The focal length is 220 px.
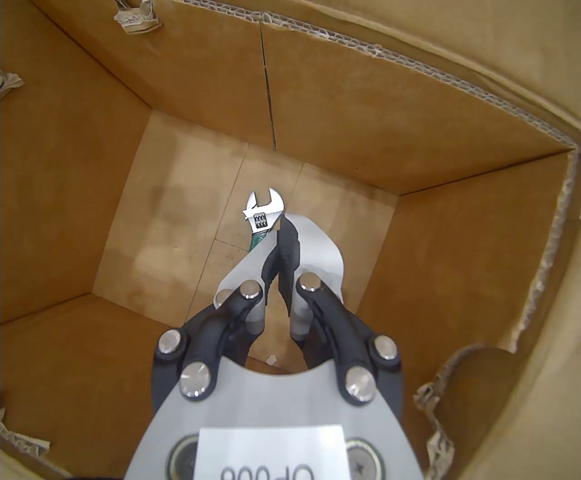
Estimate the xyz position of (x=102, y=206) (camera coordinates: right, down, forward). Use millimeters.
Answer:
(-184, -24, 216)

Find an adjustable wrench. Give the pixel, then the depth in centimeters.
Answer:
[262,212], 22.9 centimeters

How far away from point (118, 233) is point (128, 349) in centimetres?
12.3

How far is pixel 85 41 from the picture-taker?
12.5 centimetres

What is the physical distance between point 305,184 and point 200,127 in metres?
0.128

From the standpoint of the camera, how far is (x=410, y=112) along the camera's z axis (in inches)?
3.89

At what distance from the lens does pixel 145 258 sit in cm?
23.9

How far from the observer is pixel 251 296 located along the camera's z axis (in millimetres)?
82

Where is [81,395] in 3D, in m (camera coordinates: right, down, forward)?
(-0.141, 0.117, 0.139)

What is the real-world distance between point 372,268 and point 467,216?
0.375ft

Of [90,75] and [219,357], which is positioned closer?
[219,357]

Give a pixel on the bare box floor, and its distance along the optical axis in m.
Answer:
[182,218], 0.238 m

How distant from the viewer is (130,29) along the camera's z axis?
0.090 metres

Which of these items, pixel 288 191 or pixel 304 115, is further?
pixel 288 191

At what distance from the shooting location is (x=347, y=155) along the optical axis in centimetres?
17.4

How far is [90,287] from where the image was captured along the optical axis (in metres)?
0.237

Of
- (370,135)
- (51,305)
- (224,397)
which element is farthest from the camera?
(51,305)

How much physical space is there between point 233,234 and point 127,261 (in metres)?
0.123

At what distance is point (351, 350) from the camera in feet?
0.208
